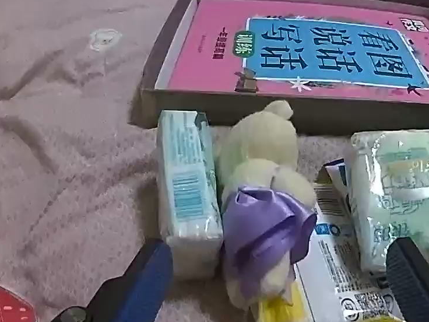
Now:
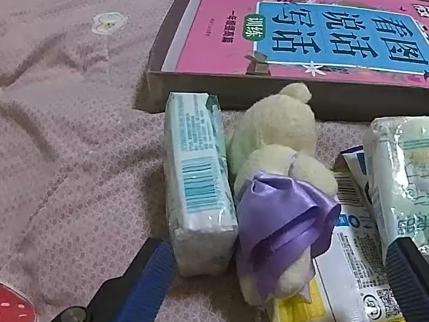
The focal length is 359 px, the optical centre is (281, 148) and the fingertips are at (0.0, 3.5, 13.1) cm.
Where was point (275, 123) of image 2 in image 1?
[259, 139]
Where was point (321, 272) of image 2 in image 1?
[302, 277]
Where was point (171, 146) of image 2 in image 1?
[162, 160]
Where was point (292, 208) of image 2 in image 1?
[272, 217]
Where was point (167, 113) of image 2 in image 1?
[159, 129]
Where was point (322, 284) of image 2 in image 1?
[303, 288]
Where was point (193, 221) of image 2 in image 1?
[182, 230]
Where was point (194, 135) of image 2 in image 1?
[184, 150]
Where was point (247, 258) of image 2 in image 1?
[232, 263]
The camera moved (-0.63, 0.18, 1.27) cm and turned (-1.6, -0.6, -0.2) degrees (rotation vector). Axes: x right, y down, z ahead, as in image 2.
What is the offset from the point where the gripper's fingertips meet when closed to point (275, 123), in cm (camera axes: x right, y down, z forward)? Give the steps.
Match in image 1: (259, 139)
Lens distortion: small
Without the rotation = (259, 139) rotated by (1.6, 0.6, 0.2) degrees = (263, 129)
Parallax in x = 263 - 275 = -12 px
Pixels from centre = 263 - 281 = -18 px
Depth = (focal length * move right - pixels from centre * move ahead) / parallax = (359 * (-0.63) - (-18) * 1.27) / (-12) = (-226.17 - (-22.86)) / (-12) = -203.31 / (-12) = 16.9 cm
Right of the camera = (x - centre x) * depth / focal length = (275 - 281) * 16.9 / 359 = -0.3 cm
Down from the camera = (y - centre y) * depth / focal length = (123 - 148) * 16.9 / 359 = -1.2 cm
From the fingertips = (right, down, depth) - fingertips = (-0.3, -1.2, 16.9) - (0.0, 3.5, 13.1) = (-0.3, -4.7, 3.8) cm
Between the fingers? no
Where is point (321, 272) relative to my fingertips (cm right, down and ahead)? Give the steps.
Match in image 1: (302, 277)
Lens distortion: small
Without the rotation = (302, 277) rotated by (1.6, 0.6, 0.2) degrees = (305, 266)
Parallax in x = 305 - 321 = -16 px
Pixels from centre = 305 - 281 = 24 px
Depth = (focal length * move right - pixels from centre * move ahead) / parallax = (359 * (-0.63) - 24 * 1.27) / (-16) = (-226.17 - 30.48) / (-16) = -256.65 / (-16) = 16.0 cm
Right of the camera ≈ 1.8 cm
Down from the camera ≈ 5.8 cm
From the fingertips = (right, down, depth) - fingertips = (1.8, 5.8, 16.0) - (0.0, 3.5, 13.1) = (1.8, 2.3, 2.9) cm
Between the fingers? no
